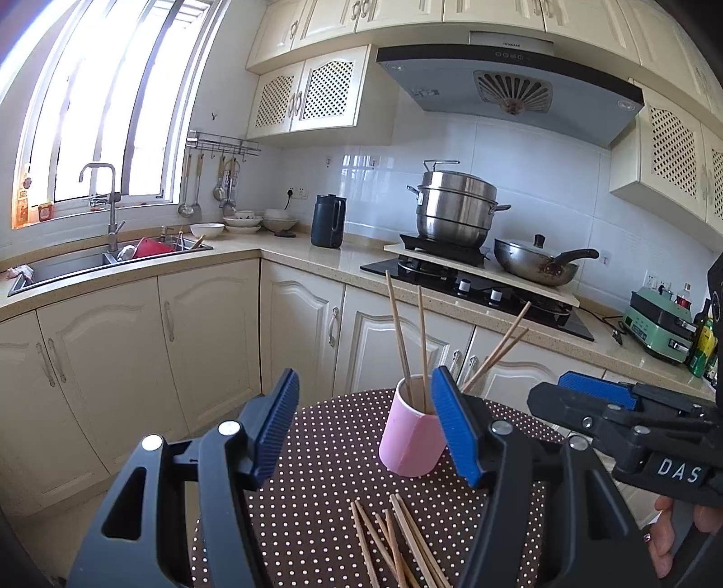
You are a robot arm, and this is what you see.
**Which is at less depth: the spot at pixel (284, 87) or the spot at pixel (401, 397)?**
the spot at pixel (401, 397)

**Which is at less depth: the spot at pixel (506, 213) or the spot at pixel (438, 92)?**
the spot at pixel (438, 92)

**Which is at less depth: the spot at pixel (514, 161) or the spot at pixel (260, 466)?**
the spot at pixel (260, 466)

